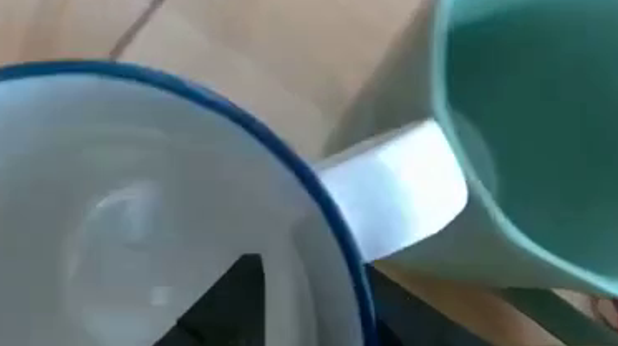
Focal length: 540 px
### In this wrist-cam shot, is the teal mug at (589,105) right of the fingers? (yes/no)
yes

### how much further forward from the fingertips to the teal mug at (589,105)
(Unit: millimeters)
72 mm

